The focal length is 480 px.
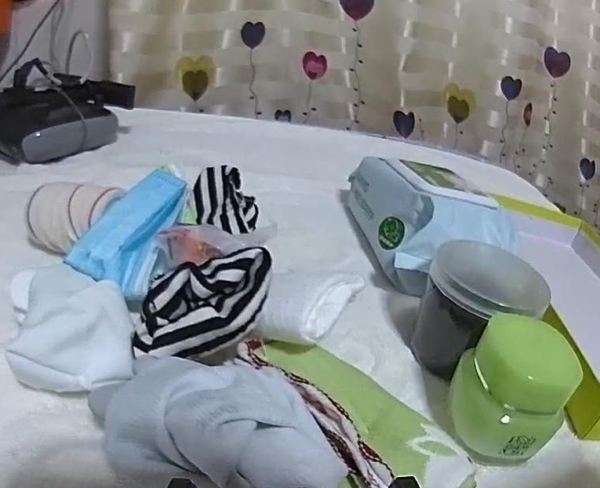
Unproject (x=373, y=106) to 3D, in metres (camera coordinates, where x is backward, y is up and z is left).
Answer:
(-0.835, 0.250, -0.129)

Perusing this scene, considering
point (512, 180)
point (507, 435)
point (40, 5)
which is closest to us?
point (507, 435)

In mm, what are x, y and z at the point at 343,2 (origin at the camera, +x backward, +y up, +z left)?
(-764, 425, -75)

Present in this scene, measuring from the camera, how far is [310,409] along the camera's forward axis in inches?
6.51

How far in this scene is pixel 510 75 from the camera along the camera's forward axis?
31.34 inches

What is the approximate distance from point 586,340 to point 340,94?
638mm

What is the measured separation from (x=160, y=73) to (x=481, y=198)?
556 millimetres

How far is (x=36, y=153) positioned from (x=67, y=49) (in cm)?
44.0

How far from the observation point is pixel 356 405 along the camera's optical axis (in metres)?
0.183

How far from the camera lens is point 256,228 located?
366 mm

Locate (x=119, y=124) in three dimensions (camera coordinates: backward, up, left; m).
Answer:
(-0.573, 0.161, 0.222)

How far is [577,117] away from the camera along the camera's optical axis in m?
0.877

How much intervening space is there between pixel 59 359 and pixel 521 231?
431 mm

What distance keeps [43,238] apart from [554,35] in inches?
37.78

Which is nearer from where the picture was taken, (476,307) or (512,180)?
(476,307)

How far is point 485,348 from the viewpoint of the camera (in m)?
0.198

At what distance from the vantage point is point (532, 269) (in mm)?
262

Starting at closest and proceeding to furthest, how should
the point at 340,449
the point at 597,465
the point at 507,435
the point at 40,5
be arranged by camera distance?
the point at 340,449 < the point at 507,435 < the point at 597,465 < the point at 40,5

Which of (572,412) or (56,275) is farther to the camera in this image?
(572,412)

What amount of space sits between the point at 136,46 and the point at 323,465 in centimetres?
67.3

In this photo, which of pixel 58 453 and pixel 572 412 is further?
pixel 572 412

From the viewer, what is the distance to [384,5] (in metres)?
0.738

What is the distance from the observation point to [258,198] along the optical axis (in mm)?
422
